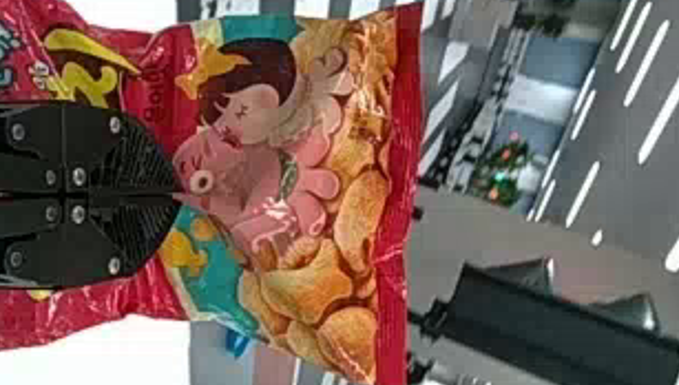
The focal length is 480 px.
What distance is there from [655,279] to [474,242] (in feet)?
3.227

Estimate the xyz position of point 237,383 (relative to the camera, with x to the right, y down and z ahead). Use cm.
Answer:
(-73.3, 137.8, 341.0)

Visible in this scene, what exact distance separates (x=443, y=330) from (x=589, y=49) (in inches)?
559.58

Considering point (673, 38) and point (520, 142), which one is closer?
point (673, 38)

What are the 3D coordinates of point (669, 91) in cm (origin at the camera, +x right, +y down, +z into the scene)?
(389.7, -119.4, 577.5)

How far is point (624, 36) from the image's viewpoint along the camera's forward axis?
33.387ft

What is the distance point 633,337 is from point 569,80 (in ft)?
46.244

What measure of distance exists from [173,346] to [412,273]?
6.135ft

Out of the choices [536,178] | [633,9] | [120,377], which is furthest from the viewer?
[536,178]

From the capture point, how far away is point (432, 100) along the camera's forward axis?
264.21 inches

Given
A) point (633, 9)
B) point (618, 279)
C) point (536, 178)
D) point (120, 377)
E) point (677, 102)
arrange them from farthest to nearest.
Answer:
point (536, 178) → point (633, 9) → point (677, 102) → point (618, 279) → point (120, 377)

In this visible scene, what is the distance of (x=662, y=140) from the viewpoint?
532.6 centimetres

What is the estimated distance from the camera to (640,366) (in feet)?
5.086

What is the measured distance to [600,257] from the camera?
2.748 metres

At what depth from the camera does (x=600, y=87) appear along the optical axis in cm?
1078.2

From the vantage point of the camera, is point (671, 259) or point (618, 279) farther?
point (671, 259)

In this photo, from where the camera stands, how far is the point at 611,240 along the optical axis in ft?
18.976

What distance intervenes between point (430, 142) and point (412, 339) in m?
5.288

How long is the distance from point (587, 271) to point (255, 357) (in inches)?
91.66

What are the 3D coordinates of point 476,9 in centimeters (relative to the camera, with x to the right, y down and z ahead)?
(186.5, -249.4, 660.3)

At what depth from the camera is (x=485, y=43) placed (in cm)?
628.8

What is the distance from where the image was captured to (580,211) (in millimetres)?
8047
